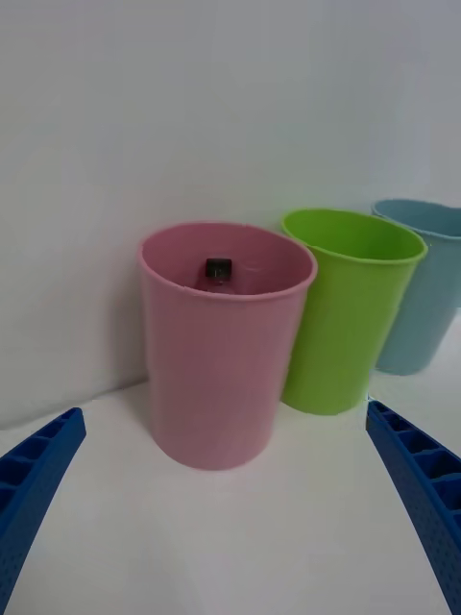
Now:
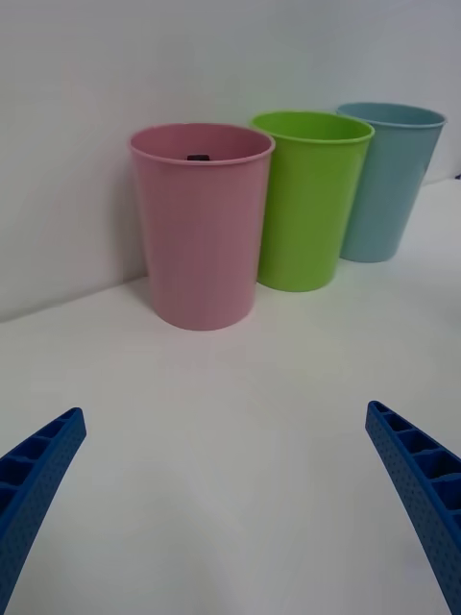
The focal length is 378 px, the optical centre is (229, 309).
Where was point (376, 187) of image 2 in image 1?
[419, 298]
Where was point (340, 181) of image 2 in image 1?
[386, 301]
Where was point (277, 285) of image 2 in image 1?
[299, 405]
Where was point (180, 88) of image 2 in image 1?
[203, 184]
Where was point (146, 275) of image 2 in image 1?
[146, 380]
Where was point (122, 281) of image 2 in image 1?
[116, 387]
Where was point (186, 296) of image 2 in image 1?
[195, 433]
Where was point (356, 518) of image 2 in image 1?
out of view
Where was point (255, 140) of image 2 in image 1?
[289, 250]
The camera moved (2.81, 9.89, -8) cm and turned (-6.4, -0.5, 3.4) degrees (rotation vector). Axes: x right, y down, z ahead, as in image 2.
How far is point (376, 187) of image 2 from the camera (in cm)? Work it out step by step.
In image 1: (419, 298)
Lens distortion: small
Without the rotation = (419, 298) rotated by (6.4, 0.5, -3.4) degrees = (423, 244)
Disparity in y = 244 - 187 = 57 px
Pixels from centre = 244 - 309 = -65 px
Depth = (focal length × move down - pixels from centre × move ahead) / disparity = (378 × 9.89 - (-65) × (-8)) / 57 = (3738.42 - 520) / 57 = 3218.42 / 57 = 56.5 cm
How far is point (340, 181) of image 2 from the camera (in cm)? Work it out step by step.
In image 1: (386, 301)
Lens distortion: small
Without the rotation = (386, 301) rotated by (6.4, 0.5, -3.4) degrees = (389, 249)
Disparity in y = 249 - 181 = 68 px
Pixels from centre = 249 - 309 = -60 px
Depth = (focal length × move down - pixels from centre × move ahead) / disparity = (378 × 9.89 - (-60) × (-8)) / 68 = (3738.42 - 480) / 68 = 3258.42 / 68 = 47.9 cm
